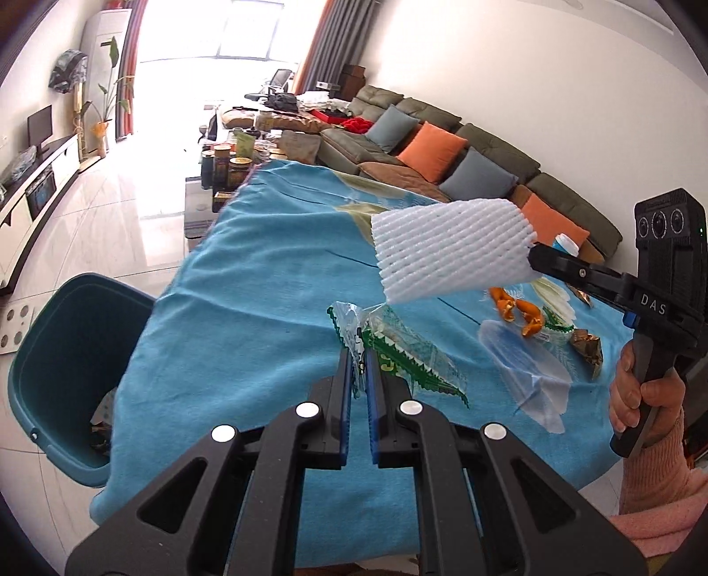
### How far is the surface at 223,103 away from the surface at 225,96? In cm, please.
34.6 cm

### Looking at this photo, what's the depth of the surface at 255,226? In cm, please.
24.4 cm

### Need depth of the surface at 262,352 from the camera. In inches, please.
6.4 in

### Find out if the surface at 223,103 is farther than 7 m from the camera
no

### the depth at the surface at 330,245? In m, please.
0.266 m

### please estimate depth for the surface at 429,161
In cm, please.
169.7 cm

